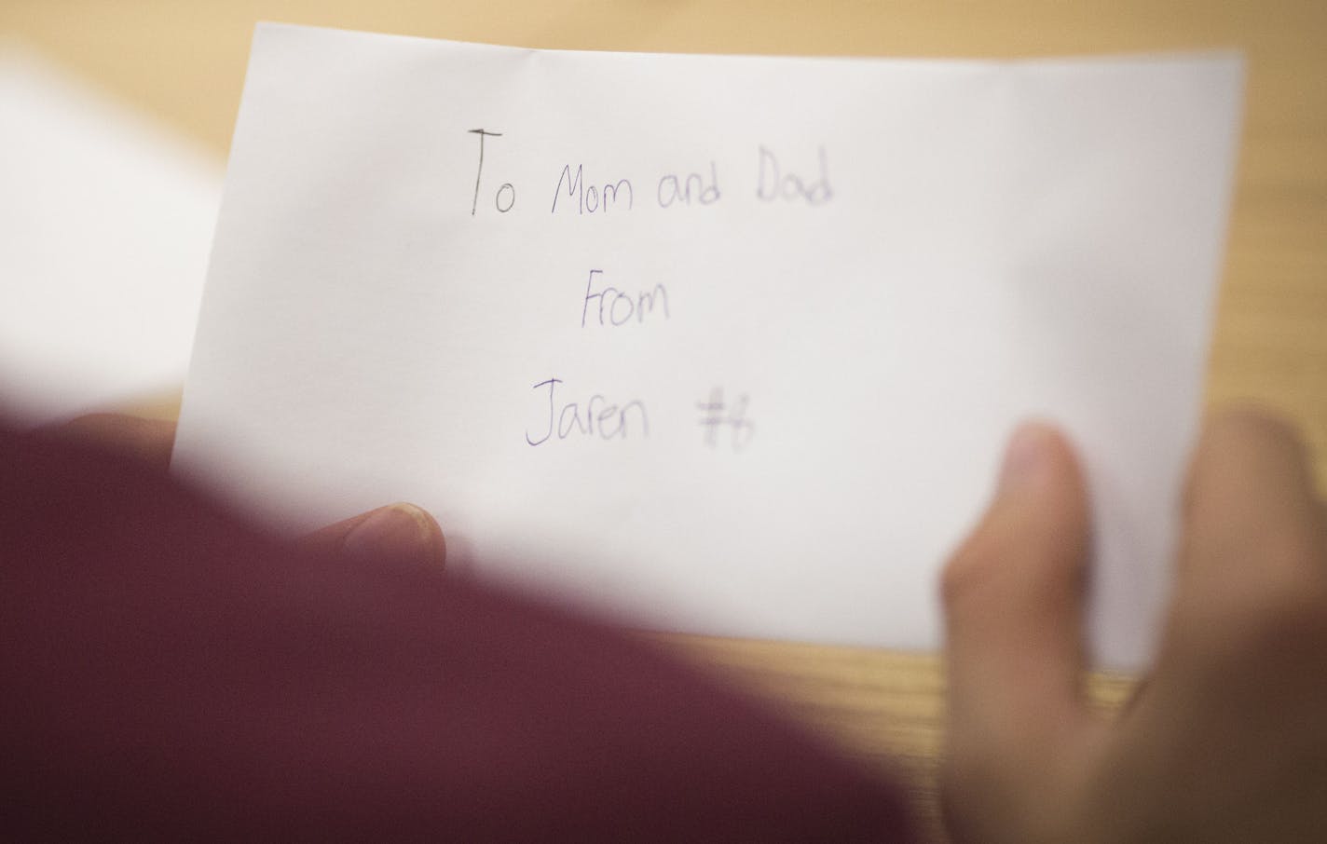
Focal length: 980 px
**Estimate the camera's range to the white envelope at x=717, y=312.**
17.6 cm

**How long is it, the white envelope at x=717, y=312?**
18.0 cm

